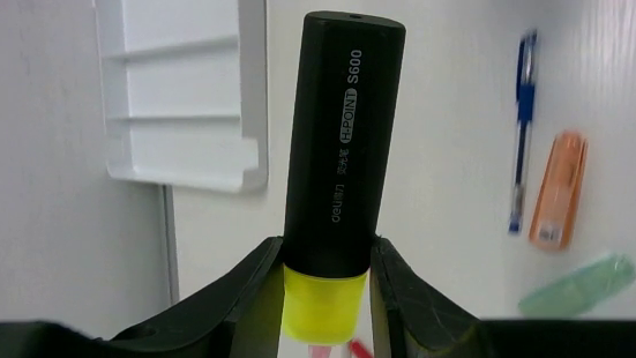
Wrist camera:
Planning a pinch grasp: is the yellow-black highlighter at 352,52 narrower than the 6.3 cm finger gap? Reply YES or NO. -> YES
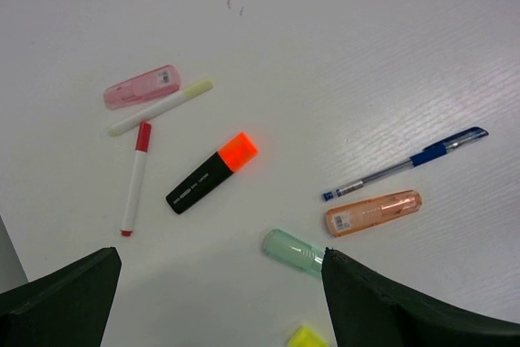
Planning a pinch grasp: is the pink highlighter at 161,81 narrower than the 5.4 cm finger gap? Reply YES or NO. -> YES
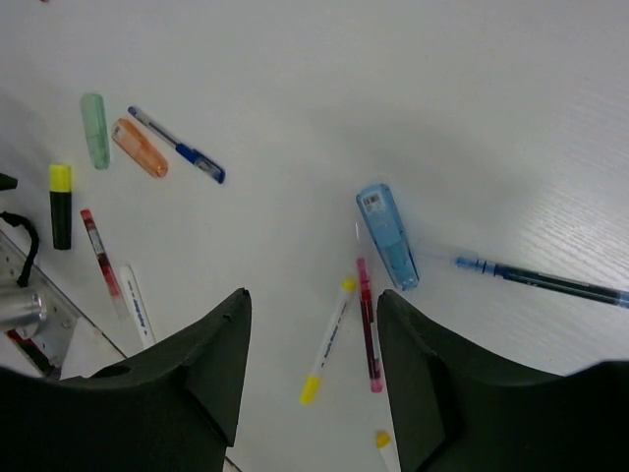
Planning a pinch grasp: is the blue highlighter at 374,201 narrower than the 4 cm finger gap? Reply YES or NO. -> YES
